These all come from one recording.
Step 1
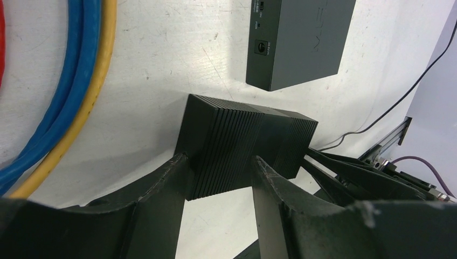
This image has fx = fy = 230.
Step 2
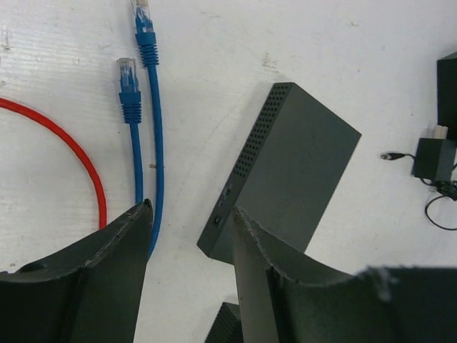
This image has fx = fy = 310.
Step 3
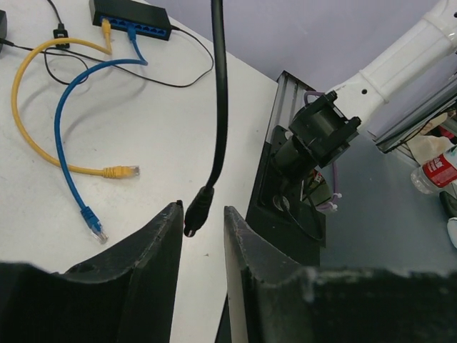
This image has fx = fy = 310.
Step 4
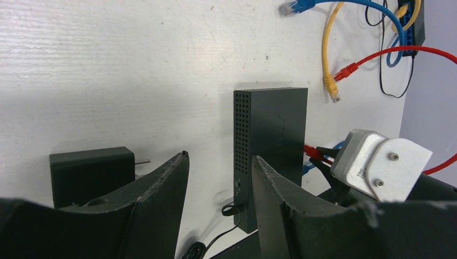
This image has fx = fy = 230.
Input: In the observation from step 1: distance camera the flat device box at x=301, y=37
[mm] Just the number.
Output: 168
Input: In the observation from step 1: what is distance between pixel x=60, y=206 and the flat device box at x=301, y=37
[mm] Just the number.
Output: 188
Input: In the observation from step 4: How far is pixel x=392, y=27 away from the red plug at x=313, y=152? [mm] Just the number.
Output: 380
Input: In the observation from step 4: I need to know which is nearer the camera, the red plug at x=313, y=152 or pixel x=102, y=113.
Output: pixel x=102, y=113
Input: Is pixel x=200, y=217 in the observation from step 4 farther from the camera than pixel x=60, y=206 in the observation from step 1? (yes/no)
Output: Yes
